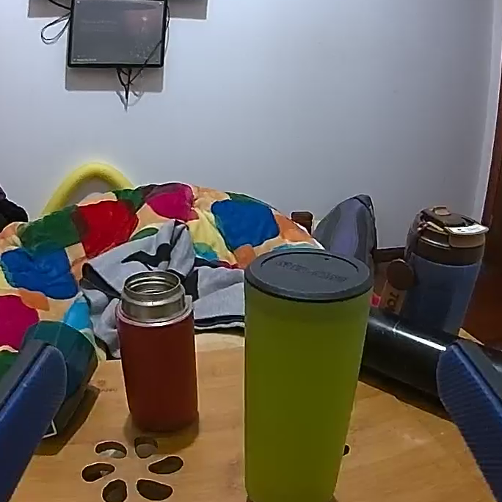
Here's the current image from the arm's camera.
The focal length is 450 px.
The red flask at (158, 352) or the green cup at (302, 385), which one's closer? Answer in a sentence.
Between the green cup at (302, 385) and the red flask at (158, 352), the one closer to the camera is the green cup.
how far away is the red flask at (158, 352) from the green cup at (302, 385)
Use meters. Answer in a sentence.
The red flask at (158, 352) lies at a distance from the green cup at (302, 385) of about 0.143 m.
To grasp the red flask at (158, 352), what opening width is needed, in meters? Answer in a sentence.
The breadth of the red flask at (158, 352) is about 0.058 m.
